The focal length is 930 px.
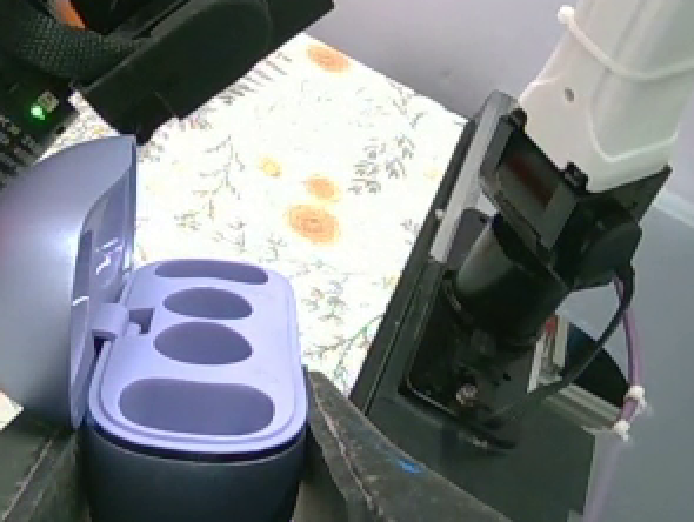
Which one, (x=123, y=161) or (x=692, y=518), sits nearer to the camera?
(x=123, y=161)

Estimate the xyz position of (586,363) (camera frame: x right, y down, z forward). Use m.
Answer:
(0.140, 0.061, 0.573)

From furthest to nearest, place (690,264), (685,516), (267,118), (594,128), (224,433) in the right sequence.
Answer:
(690,264) > (267,118) > (685,516) > (594,128) > (224,433)

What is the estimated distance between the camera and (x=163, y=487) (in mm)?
101

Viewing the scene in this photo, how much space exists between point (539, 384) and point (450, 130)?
0.873ft

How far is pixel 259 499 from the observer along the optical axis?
10.5cm

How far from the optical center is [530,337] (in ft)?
1.877

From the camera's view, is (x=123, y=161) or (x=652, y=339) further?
(x=652, y=339)

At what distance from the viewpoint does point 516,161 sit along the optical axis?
502 millimetres

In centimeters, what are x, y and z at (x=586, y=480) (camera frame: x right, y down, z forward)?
(13.0, 12.1, 52.9)

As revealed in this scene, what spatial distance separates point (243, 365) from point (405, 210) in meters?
0.534

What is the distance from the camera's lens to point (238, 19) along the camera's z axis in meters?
0.244

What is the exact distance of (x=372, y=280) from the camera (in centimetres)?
57.8

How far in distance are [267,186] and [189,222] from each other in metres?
0.075

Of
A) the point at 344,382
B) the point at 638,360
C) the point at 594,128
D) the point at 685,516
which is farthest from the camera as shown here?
the point at 638,360

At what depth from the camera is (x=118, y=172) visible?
0.115m

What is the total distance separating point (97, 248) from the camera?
0.362 feet

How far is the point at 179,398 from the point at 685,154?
2.505 ft

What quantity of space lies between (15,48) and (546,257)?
34.2 centimetres

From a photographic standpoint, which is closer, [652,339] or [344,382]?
[344,382]

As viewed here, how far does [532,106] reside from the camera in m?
0.480

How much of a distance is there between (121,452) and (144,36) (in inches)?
6.42

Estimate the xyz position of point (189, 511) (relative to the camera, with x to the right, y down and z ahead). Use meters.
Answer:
(-0.018, 0.028, 0.103)
